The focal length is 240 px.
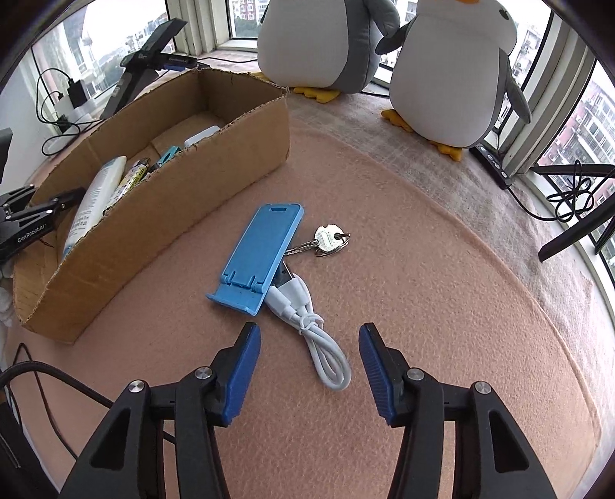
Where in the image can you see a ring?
(329, 240)

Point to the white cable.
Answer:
(315, 338)

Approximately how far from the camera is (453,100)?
15.1cm

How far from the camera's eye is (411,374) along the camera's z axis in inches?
2.83

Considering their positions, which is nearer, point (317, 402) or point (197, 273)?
point (317, 402)

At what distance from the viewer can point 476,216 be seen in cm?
17.7

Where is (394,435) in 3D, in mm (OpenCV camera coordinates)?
(51, 101, 108)

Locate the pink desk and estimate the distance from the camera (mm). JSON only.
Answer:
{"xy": [442, 288], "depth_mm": 145}

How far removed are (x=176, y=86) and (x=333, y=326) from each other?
0.28 m

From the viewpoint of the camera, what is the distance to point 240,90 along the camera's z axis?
6.42 inches

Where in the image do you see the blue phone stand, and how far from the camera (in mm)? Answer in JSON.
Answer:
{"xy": [261, 250], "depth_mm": 139}

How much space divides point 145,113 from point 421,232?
29.8 centimetres

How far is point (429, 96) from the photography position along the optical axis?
16.5cm

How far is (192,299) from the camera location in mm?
138

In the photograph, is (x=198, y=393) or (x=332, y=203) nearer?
(x=198, y=393)

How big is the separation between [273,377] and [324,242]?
8.9 centimetres

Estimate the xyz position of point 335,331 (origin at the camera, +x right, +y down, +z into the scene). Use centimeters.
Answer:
(1.6, 3.8, 13.4)

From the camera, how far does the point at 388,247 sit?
15.7 cm

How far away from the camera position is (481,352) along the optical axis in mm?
126

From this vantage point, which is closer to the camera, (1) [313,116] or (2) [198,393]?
(2) [198,393]

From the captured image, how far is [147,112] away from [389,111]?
275 mm
